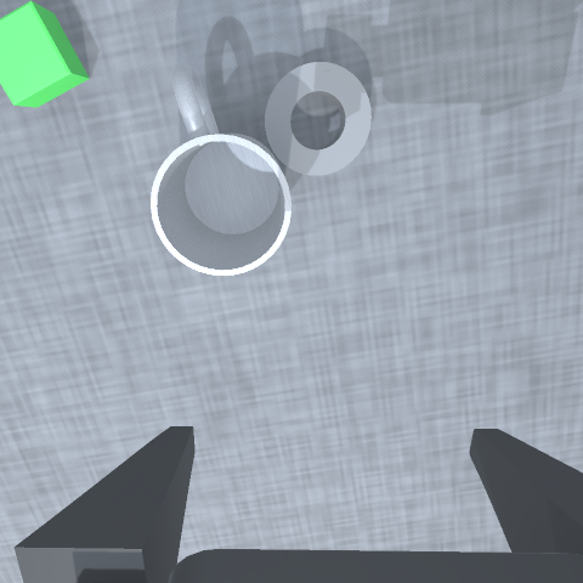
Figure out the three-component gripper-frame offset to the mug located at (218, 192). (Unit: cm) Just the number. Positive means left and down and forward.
[+5.2, -4.3, +18.6]
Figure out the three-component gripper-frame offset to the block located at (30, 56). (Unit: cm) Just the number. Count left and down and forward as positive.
[+14.7, -11.9, +16.0]
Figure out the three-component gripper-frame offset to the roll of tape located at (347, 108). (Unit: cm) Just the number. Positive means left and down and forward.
[-2.7, -9.3, +17.3]
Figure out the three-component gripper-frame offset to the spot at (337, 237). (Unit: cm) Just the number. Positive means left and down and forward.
[-2.8, -1.3, +19.0]
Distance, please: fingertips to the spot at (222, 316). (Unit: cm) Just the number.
20.0
